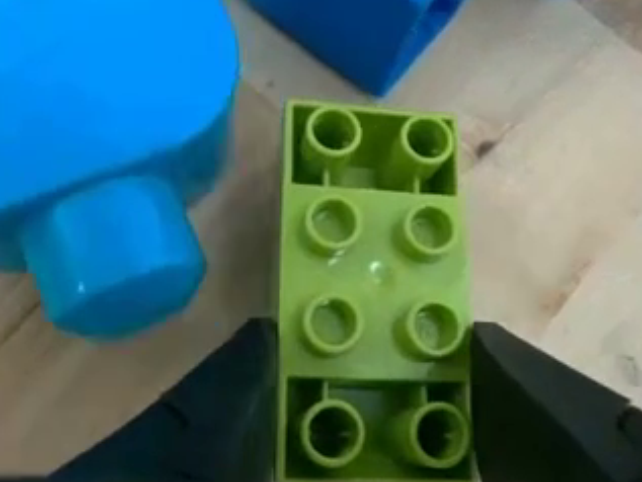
Along the camera's viewing axis, the surface at (201, 92) is 105 mm out.
Along the camera's viewing axis, the green studded brick at pixel (369, 292) is 104 mm out.
Along the camera's viewing axis, the surface at (582, 59) is 157 mm out.
Along the camera's viewing axis, the surface at (533, 250) is 140 mm out.
